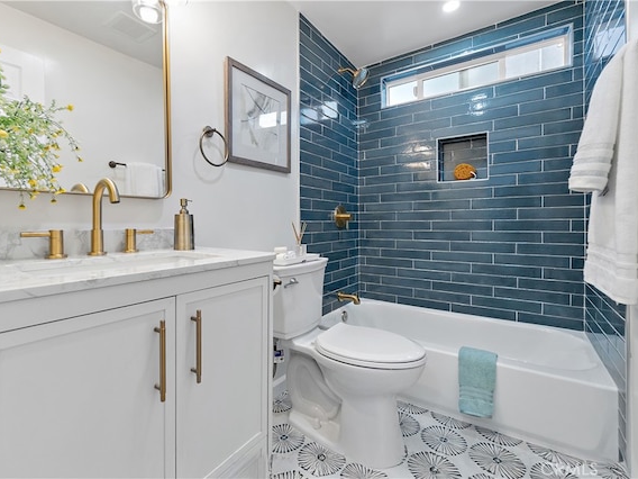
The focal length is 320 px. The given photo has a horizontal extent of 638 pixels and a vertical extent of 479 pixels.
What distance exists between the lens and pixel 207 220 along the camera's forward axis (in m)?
1.59

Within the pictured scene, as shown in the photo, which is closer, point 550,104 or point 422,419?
point 422,419

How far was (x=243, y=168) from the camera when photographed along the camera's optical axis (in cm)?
180

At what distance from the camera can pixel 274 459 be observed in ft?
4.94

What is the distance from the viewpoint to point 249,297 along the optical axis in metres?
1.11

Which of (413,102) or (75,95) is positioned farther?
(413,102)

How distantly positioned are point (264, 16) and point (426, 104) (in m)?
1.41

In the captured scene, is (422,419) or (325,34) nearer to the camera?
(422,419)

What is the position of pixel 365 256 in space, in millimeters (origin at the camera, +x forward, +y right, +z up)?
(2952, 425, -161)

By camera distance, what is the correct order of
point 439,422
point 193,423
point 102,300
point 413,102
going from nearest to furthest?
point 102,300 < point 193,423 < point 439,422 < point 413,102

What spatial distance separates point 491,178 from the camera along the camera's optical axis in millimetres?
2394

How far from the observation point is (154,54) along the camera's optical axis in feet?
4.34

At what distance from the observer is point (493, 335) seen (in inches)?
91.0

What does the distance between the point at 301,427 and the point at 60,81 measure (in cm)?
185

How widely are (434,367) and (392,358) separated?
62 cm

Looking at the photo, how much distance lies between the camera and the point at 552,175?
2.20 meters

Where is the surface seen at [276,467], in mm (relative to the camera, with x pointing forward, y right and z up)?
(1452, -195, -1040)

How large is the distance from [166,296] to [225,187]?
0.95 meters

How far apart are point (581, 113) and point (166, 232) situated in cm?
259

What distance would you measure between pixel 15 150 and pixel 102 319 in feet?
1.82

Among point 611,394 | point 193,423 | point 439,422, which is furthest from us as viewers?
point 439,422

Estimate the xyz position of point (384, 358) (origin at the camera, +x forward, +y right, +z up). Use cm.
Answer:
(142, 29, -53)

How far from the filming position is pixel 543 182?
2233 mm
